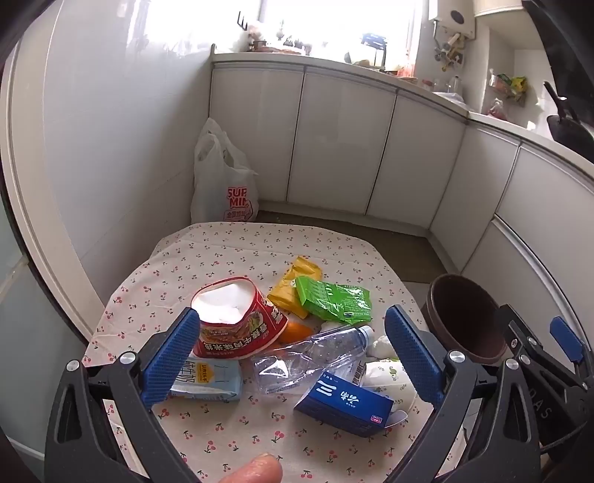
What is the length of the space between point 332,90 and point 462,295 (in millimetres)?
868

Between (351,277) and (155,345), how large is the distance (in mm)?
433

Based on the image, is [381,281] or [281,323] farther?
[381,281]

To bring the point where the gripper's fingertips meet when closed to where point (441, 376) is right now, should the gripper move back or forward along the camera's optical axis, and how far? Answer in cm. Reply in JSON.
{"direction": "back", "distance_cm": 7.2}

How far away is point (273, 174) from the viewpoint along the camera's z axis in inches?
39.55

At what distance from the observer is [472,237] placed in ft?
2.464

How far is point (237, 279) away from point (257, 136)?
0.788 meters

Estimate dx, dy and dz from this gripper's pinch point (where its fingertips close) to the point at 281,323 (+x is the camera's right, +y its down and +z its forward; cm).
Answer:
(-1.5, 7.4, 17.8)

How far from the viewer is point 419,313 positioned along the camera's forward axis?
40.4 centimetres

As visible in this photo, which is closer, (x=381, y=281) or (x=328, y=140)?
(x=381, y=281)

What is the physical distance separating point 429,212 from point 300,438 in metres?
1.187

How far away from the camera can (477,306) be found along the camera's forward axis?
1.457 ft

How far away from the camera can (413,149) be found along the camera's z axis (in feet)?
2.869

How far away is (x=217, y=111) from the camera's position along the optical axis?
2.725ft

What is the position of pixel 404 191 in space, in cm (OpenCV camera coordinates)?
(54.6, -26.9, 100.4)

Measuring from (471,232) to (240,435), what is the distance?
3.391 feet

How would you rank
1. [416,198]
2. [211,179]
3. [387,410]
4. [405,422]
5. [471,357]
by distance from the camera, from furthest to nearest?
[416,198] → [211,179] → [471,357] → [405,422] → [387,410]

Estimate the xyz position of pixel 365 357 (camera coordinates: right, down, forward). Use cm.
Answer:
(10.7, 16.4, 29.7)

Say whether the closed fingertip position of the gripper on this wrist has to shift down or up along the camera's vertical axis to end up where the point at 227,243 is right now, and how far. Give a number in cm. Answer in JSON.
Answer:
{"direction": "up", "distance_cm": 4.2}

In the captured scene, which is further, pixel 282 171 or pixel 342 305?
pixel 282 171

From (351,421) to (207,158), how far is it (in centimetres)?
86.1

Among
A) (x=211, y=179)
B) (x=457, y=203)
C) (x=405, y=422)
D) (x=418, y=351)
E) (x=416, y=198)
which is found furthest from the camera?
(x=416, y=198)

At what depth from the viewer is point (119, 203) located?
17.81 inches

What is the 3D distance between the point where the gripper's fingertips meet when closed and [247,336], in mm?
159

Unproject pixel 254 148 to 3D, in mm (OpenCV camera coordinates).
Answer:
(-170, -429, 933)

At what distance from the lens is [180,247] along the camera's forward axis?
0.470 metres

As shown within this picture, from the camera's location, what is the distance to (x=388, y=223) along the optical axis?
3.703 feet
